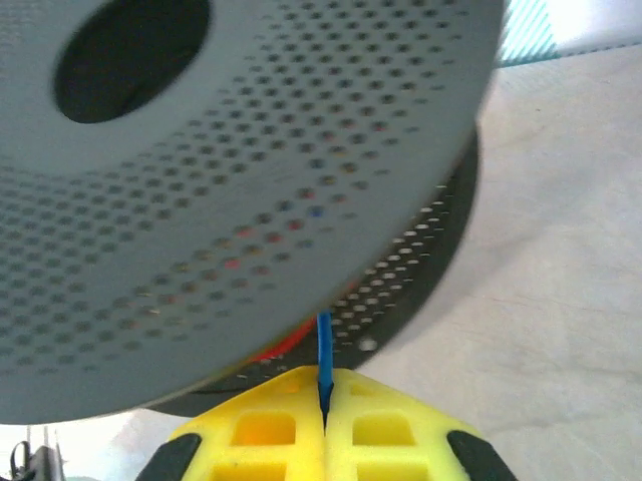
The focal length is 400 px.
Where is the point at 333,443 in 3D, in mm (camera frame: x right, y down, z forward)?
(3, 31, 61)

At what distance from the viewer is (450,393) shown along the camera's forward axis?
10.73 inches

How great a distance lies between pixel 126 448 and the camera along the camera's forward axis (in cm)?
42.9

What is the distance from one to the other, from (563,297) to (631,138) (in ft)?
0.528

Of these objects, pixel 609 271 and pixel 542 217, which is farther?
pixel 542 217

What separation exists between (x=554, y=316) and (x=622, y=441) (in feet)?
0.267

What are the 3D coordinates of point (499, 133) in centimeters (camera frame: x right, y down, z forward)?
(19.6, -11.6, 42.0)

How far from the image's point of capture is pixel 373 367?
1.054 ft

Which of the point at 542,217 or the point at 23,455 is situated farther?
the point at 23,455

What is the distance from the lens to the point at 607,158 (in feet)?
1.062

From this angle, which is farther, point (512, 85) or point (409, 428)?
point (512, 85)

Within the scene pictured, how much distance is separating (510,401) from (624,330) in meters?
0.081

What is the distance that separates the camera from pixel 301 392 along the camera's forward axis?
0.258 ft

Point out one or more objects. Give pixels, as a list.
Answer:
- thin blue cable [324, 346]

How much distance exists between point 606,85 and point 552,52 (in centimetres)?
11.9

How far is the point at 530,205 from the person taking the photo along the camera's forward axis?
1.104 feet

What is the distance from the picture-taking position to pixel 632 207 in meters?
0.285

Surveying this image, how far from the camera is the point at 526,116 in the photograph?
1.356ft
